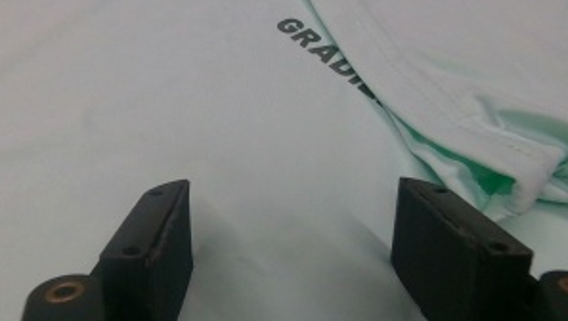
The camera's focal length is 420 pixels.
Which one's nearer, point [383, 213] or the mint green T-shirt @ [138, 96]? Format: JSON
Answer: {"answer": "point [383, 213]"}
